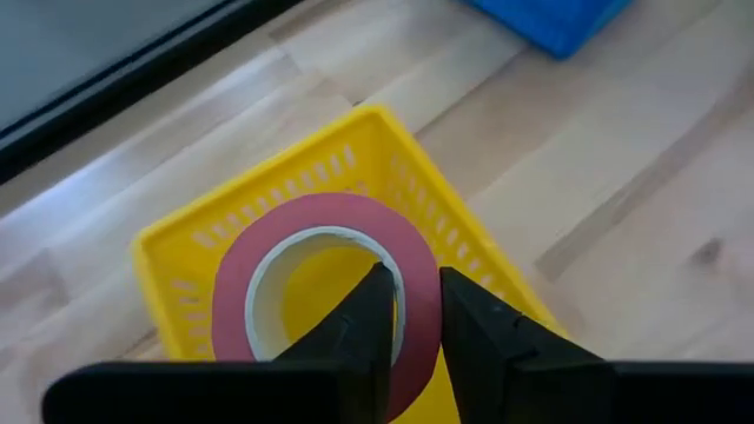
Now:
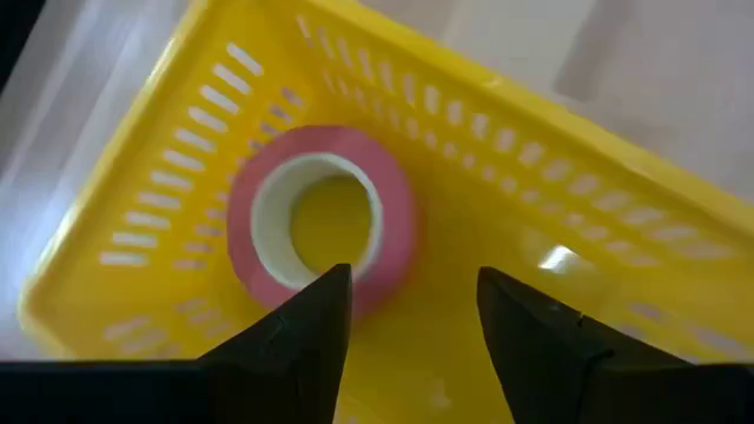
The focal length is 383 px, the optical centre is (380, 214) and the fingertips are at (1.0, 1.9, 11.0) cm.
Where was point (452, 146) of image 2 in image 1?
[443, 256]
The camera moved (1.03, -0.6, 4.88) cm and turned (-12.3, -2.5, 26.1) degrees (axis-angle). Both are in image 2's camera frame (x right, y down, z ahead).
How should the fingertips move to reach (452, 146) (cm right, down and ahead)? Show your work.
In image 1: (443, 256)
Lens distortion: small
Without the rotation = (443, 256) rotated by (12.3, 2.5, -26.1) degrees = (454, 140)
Shift in y = 140 - 146 = -6 px, too small to triangulate
Estimated depth ≈ 11.9 cm
Right of the camera = (x - centre x) × depth / focal length = (452 - 380) × 11.9 / 383 = 2.2 cm
Down from the camera = (y - centre y) × depth / focal length = (146 - 214) × 11.9 / 383 = -2.1 cm
Offset = (right, down, depth) - fingertips = (2.2, -2.1, 11.9) - (1.0, 1.9, 11.0) = (1.2, -4.0, 0.9) cm
Is that point where the fingertips would close? no
